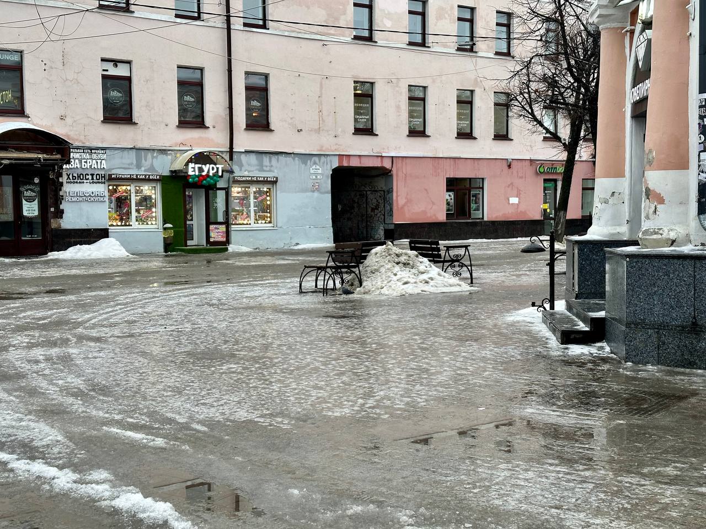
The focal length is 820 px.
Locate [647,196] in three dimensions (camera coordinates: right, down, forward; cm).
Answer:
(322, -74, 902)

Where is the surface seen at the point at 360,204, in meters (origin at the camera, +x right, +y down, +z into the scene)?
(0.34, -2.56, 34.94)

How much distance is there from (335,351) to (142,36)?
21824mm

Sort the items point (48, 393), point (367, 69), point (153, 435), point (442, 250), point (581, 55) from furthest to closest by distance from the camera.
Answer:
point (367, 69), point (442, 250), point (581, 55), point (48, 393), point (153, 435)

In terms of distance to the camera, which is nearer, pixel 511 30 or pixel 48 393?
pixel 48 393

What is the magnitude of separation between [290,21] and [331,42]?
6.29ft

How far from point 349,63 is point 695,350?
26.3 meters

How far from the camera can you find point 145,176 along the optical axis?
27.9m

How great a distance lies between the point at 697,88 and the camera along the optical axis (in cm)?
829

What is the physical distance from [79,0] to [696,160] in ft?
75.5

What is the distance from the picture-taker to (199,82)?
1150 inches

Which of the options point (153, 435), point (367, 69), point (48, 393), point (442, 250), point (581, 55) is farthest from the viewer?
point (367, 69)

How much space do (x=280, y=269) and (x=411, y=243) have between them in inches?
188

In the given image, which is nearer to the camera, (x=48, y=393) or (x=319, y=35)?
(x=48, y=393)

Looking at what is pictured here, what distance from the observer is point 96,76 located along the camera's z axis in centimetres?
2695

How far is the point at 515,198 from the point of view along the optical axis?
3703 centimetres

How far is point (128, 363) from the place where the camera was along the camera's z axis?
839 centimetres

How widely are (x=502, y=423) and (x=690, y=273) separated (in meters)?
2.92

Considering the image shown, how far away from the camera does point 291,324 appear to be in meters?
11.1

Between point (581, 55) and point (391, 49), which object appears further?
point (391, 49)

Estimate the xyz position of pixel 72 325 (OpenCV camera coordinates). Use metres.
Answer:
(-3.81, 0.84, 11.20)

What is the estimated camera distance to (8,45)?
996 inches

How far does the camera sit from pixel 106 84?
89.9ft
